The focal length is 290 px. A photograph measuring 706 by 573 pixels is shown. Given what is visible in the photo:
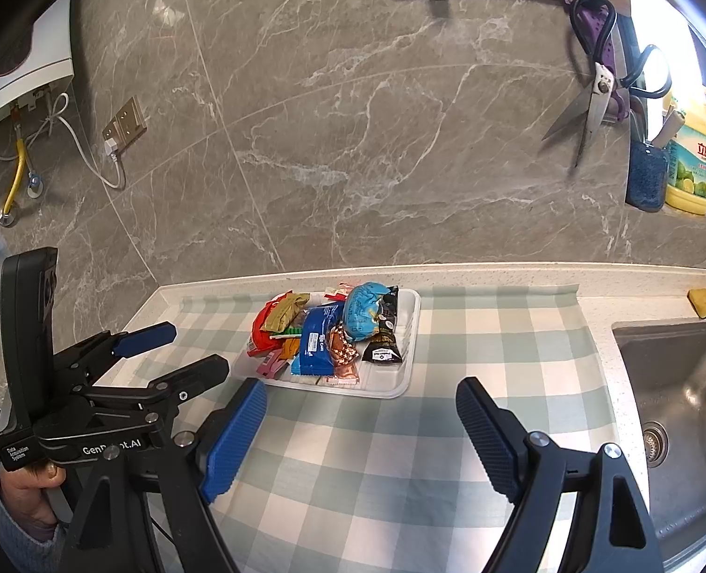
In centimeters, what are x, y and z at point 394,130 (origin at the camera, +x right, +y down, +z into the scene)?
(5.3, -20.6, 33.4)

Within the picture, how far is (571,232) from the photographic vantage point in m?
0.340

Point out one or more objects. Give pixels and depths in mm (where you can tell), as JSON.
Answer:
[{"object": "cloth", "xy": [476, 335], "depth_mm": 389}, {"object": "wall socket", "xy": [125, 122]}, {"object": "dark blue bar", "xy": [318, 338], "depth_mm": 362}, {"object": "dish-soap bottle", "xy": [690, 166]}, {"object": "yellow sponge", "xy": [705, 302]}, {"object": "teal bag", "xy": [365, 307], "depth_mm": 397}]

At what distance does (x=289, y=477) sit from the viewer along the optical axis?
28.6 cm

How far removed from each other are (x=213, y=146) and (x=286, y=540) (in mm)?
574

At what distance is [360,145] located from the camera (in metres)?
0.359

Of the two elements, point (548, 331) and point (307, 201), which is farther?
point (307, 201)

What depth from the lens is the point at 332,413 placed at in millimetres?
349

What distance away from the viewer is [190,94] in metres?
0.342

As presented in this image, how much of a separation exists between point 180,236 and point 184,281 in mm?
153

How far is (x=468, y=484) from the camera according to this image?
0.756ft

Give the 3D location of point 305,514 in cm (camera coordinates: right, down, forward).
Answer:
(-5.6, 25.5, 24.3)

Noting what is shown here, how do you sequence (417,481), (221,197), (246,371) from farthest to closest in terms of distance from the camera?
1. (221,197)
2. (246,371)
3. (417,481)

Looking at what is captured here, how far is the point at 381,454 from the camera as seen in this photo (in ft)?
0.944

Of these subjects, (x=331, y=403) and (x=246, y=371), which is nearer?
(x=331, y=403)

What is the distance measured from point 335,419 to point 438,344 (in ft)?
0.587

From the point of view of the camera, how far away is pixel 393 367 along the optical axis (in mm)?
383

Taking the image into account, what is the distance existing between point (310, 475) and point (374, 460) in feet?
0.262
